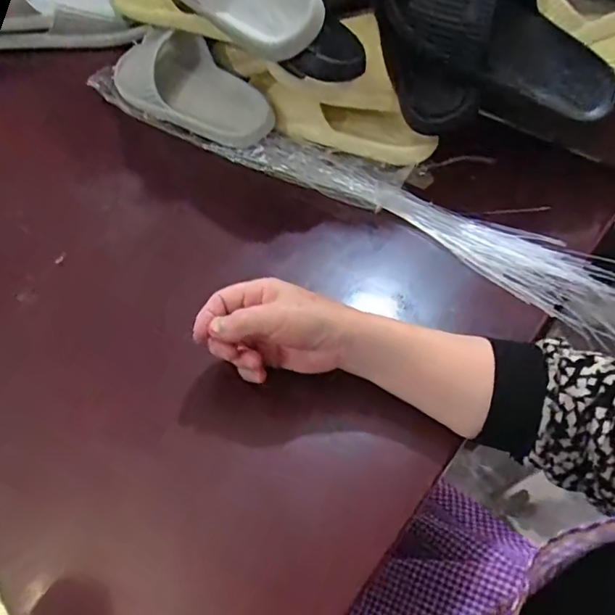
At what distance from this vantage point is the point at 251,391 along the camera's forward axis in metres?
0.447

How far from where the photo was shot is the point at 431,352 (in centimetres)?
41.5

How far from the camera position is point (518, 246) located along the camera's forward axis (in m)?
0.546

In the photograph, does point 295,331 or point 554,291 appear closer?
point 295,331

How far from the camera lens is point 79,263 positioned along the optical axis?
0.649 metres

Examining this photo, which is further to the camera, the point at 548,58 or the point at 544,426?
the point at 548,58

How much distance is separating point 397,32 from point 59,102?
438 millimetres

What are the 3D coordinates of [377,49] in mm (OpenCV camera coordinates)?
(80, -296, 610)

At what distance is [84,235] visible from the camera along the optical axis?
64.6cm

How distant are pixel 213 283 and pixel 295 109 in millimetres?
238

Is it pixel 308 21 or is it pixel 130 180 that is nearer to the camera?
pixel 308 21

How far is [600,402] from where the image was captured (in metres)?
0.371

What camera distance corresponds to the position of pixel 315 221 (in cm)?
60.7

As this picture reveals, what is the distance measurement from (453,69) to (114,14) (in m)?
0.475

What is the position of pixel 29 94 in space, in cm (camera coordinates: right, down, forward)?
(-36.9, -28.3, 70.5)

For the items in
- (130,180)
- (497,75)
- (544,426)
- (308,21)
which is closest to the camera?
(544,426)

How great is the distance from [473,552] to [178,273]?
46.1cm

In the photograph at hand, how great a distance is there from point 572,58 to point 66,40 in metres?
0.669

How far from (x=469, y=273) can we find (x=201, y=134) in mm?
365

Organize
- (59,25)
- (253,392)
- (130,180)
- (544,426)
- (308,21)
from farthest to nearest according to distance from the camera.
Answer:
1. (59,25)
2. (130,180)
3. (308,21)
4. (253,392)
5. (544,426)

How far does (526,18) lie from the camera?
53.1 centimetres

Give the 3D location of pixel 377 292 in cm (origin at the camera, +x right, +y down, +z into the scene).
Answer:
(7.8, -1.7, 59.1)

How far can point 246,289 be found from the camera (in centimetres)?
42.7
